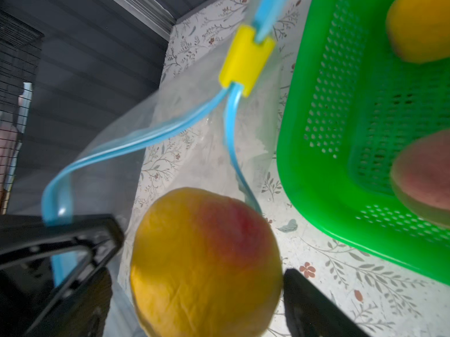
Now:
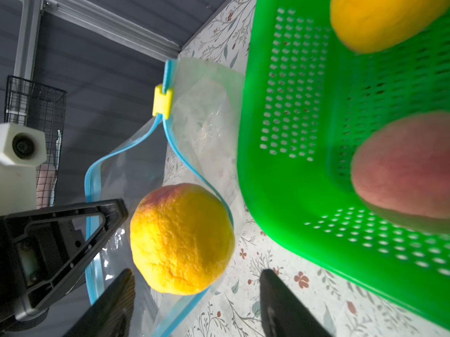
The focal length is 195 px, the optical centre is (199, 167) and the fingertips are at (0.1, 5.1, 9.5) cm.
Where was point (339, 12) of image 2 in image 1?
[408, 14]
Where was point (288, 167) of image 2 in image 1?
[320, 161]
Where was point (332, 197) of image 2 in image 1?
[355, 194]
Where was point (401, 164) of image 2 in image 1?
out of view
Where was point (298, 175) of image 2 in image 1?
[326, 170]
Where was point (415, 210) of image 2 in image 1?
out of view
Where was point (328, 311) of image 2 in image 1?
[333, 299]
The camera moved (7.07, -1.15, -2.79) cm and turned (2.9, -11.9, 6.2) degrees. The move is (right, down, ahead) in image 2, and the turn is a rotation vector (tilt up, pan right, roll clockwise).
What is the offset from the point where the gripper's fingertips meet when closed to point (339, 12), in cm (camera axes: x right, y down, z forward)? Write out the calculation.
Match in image 1: (408, 14)
Lens distortion: small
With the camera's turn undone = (408, 14) rotated by (-2.9, 11.9, -6.2) degrees = (482, -41)
Disparity in x = 482 - 339 = 143 px
Pixels from centre = 482 - 199 = 283 px
Depth = (focal length × move right - pixels from centre × move ahead) / disparity = (195 × 7.07 - 283 × (-2.79)) / 143 = (1378.65 - (-789.57)) / 143 = 2168.22 / 143 = 15.2 cm
Right of the camera ≈ 11.0 cm
Down from the camera ≈ -11.3 cm
From the fingertips = (right, down, depth) - fingertips = (11.0, -11.3, 15.2) - (0.1, 5.1, 9.5) = (10.9, -16.4, 5.7) cm
Between the fingers? no
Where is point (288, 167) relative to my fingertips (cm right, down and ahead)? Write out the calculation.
Match in image 1: (320, 161)
Lens distortion: small
With the camera's turn undone = (320, 161) rotated by (-2.9, 11.9, -6.2) degrees = (384, 153)
Disparity in x = 384 - 288 = 96 px
Pixels from centre = 384 - 199 = 185 px
Depth = (focal length × move right - pixels from centre × move ahead) / disparity = (195 × 7.07 - 185 × (-2.79)) / 96 = (1378.65 - (-516.15)) / 96 = 1894.8 / 96 = 19.7 cm
Right of the camera = (x - centre x) × depth / focal length = (288 - 199) × 19.7 / 195 = 9.0 cm
Down from the camera = (y - centre y) × depth / focal length = (167 - 167) × 19.7 / 195 = 0.0 cm
From the fingertips = (right, down, depth) - fingertips = (9.0, 0.0, 19.7) - (0.1, 5.1, 9.5) = (8.9, -5.1, 10.2) cm
Between the fingers? no
